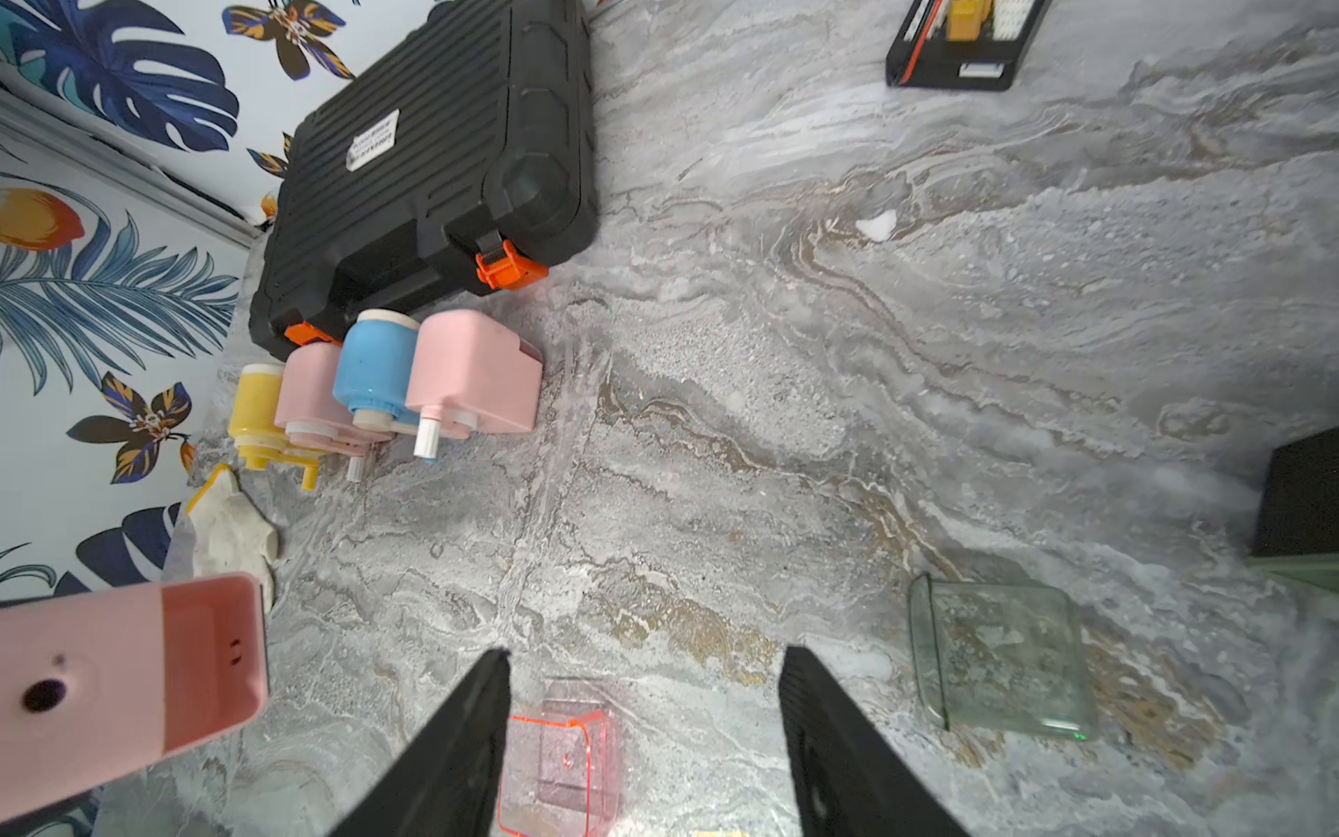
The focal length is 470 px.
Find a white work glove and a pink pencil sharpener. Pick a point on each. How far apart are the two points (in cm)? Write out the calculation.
White work glove: pixel (234, 536), depth ≈ 48.7 cm
Pink pencil sharpener: pixel (476, 373), depth ≈ 30.1 cm
Offset across the image ≈ 35.2 cm
Depth offset = 48.7 − 30.1 = 18.6 cm
Straight-line distance = √(offset across the image² + depth offset²) = √(35.2² + 18.6²) = 39.8 cm
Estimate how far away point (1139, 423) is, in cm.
20.0
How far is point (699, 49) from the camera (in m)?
0.389
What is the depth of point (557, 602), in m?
0.304
